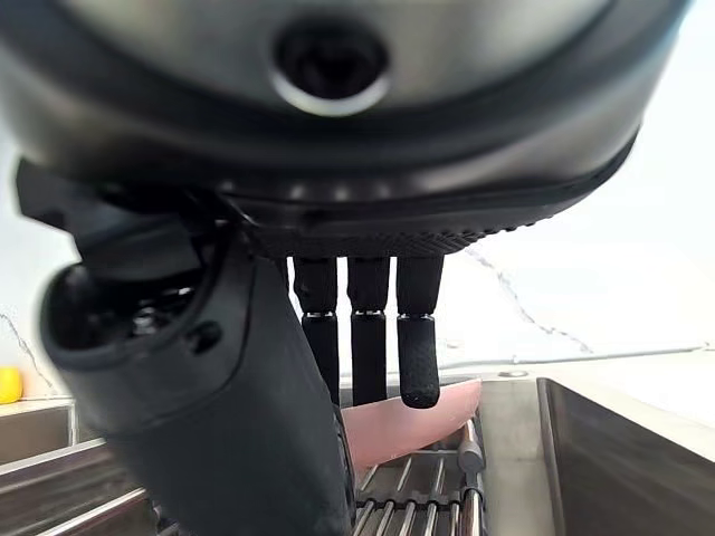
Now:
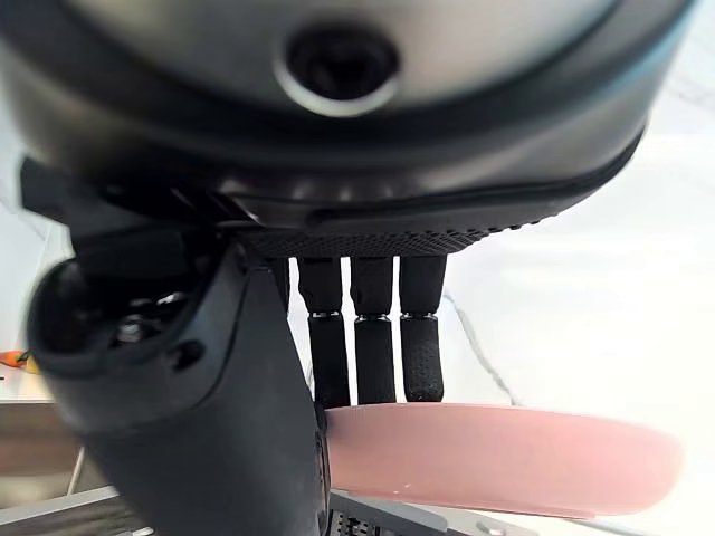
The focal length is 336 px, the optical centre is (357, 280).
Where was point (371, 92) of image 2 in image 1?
moved
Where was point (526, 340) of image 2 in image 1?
hidden
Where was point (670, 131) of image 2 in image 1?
out of view
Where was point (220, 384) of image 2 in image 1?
on the gripper
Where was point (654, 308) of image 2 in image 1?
hidden
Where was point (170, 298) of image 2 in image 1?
moved
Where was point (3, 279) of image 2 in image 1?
out of view
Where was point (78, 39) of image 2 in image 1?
on the gripper
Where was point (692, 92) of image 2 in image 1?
out of view
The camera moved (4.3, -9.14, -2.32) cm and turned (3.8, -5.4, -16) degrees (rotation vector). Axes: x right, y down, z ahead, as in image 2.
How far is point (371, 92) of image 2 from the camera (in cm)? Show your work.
Same point in image 1: it moved, so can't triangulate
Depth by eye: about 4.8 cm
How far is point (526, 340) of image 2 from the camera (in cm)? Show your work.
Same point in image 1: hidden, so can't triangulate
Depth by eye: about 46.6 cm
